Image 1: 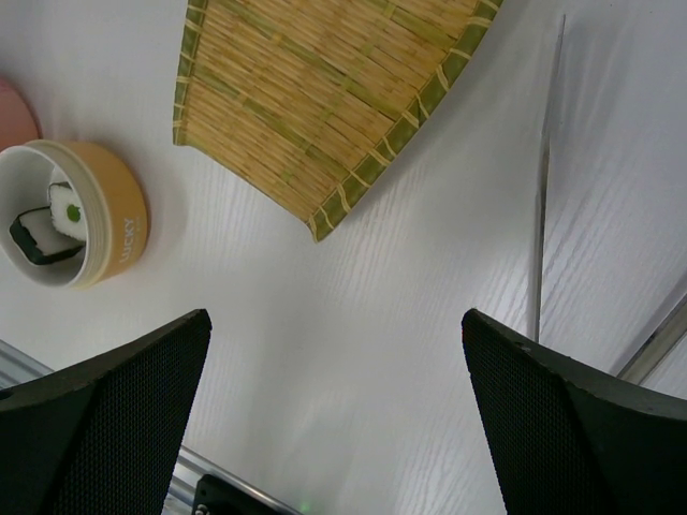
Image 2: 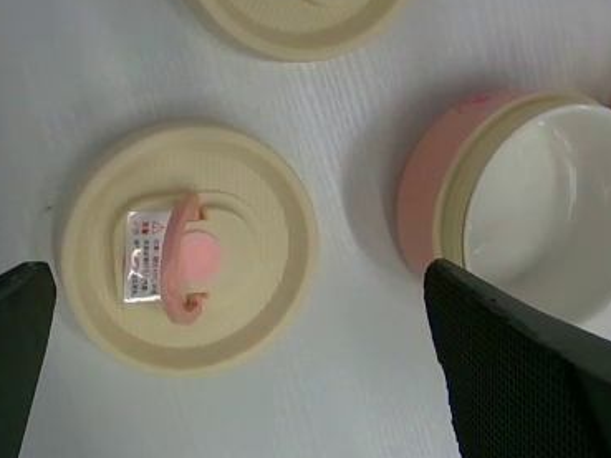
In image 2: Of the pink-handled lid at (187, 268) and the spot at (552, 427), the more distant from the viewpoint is the pink-handled lid at (187, 268).
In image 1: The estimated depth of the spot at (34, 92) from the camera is 0.351 m.
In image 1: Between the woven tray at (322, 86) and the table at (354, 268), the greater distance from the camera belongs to the table.
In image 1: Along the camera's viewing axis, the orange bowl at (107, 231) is 0.303 m out.
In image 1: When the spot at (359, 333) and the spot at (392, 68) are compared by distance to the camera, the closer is the spot at (392, 68).
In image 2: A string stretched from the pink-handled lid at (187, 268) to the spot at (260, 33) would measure 0.105 m.
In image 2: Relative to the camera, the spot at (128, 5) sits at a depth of 0.255 m.
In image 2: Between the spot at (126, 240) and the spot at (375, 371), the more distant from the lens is the spot at (375, 371).
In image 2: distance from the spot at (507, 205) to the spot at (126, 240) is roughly 0.195 m
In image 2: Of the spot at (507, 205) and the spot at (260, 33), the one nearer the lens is the spot at (260, 33).
